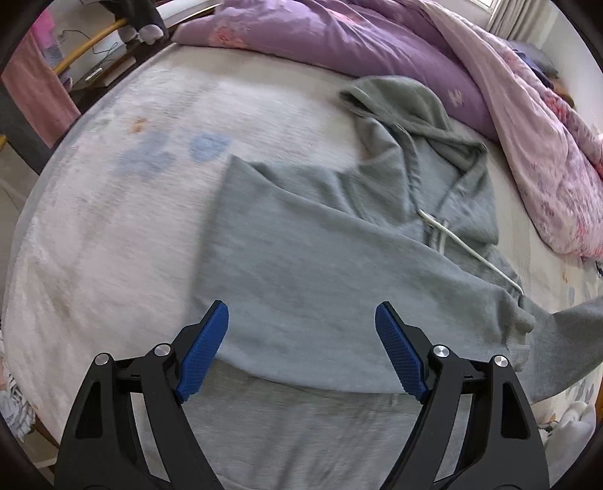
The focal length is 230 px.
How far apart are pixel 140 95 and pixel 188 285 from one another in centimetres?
39.6

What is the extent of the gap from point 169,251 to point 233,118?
0.670 feet

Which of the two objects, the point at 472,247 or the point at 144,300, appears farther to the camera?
the point at 472,247

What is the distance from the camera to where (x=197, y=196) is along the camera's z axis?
0.796 ft

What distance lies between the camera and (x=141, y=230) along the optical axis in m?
0.223

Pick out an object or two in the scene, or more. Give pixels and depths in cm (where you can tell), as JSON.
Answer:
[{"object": "purple duvet", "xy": [339, 34]}, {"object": "grey hoodie", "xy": [320, 241], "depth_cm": 23.7}, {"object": "bed", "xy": [112, 225], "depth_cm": 22.1}]

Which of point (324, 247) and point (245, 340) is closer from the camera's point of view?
point (245, 340)

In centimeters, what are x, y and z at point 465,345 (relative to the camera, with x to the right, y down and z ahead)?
(19.8, 12.4, 20.6)

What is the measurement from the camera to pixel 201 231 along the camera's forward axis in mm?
230

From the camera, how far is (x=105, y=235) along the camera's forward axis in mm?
216

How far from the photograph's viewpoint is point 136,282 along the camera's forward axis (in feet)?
0.670

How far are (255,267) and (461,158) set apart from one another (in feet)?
1.109

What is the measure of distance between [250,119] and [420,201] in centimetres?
25.5

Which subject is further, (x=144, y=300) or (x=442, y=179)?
(x=442, y=179)

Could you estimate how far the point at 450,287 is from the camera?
23.0 centimetres

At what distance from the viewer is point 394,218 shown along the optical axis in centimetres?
25.3

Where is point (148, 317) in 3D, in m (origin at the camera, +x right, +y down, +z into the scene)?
(-0.161, 0.079, 0.195)

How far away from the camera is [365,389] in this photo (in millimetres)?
189
